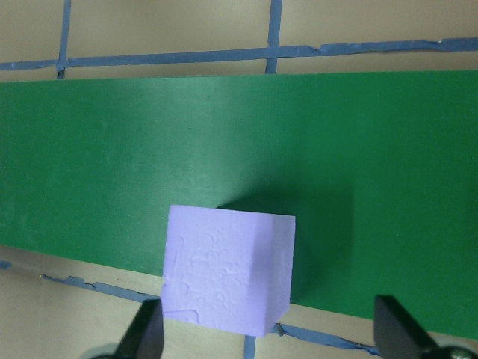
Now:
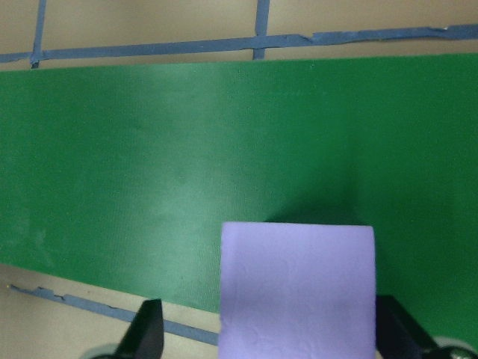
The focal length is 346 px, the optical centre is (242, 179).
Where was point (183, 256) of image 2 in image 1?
hidden
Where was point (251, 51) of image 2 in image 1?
[264, 60]
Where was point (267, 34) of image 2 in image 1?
[279, 44]
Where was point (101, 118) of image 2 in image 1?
[133, 124]
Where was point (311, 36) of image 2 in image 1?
[319, 47]
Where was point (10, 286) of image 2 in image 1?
[43, 275]
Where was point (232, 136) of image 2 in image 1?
[253, 141]
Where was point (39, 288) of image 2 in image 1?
[71, 277]
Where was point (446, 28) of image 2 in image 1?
[440, 41]
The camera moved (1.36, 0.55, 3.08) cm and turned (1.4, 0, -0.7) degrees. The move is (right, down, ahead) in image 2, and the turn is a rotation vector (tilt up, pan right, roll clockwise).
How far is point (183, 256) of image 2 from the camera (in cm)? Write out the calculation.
Match in image 1: hidden, so can't triangulate
Depth by eye ≈ 21.2 cm
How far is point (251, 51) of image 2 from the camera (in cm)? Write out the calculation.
Match in image 1: (264, 60)
Lens distortion: small
With the camera's turn undone = (264, 60) rotated by (-1.4, 0, 0.7) degrees = (265, 70)
Shift in y = 70 - 51 = 19 px
Pixels from centre = 70 - 179 = -109 px
Depth = (focal length · move down - pixels from centre · move ahead) / shift = (346 · 0.55 - (-109) · 3.08) / 19 = (190.3 - (-335.72)) / 19 = 526.02 / 19 = 27.7 cm
